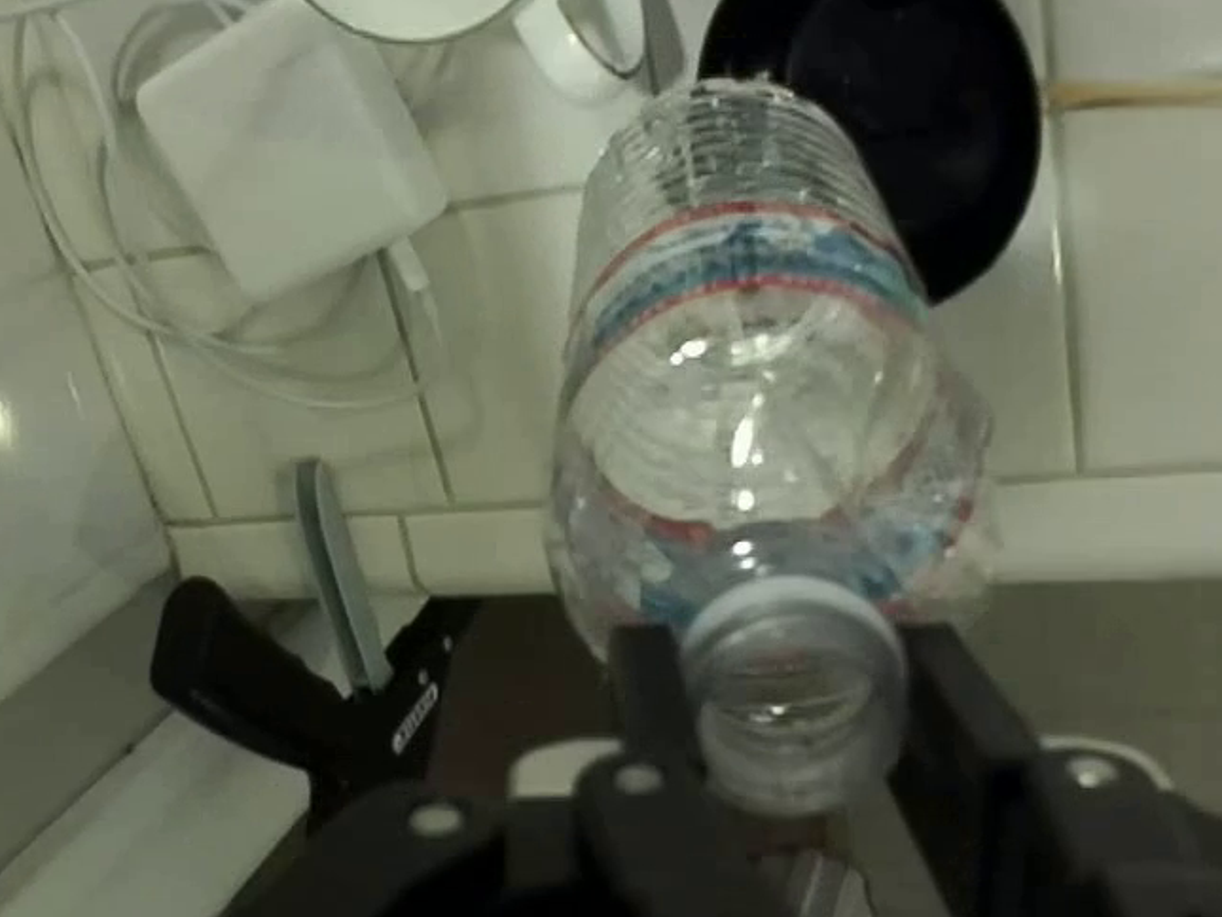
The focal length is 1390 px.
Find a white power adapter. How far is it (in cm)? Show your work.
Pixel: (277, 118)
Edge pixels: (224, 31), (360, 258)
Span in the image = √((360 − 224)² + (258 − 31)²) = 265 px
Real span ≈ 7.6 cm
Depth = focal length × real span ÷ span in the image = 1390 × 7.6 ÷ 265 = 39.9 cm
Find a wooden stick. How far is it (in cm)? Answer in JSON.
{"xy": [1186, 89], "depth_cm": 36.3}
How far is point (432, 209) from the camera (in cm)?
43.4
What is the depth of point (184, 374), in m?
0.529
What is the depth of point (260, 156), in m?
0.427
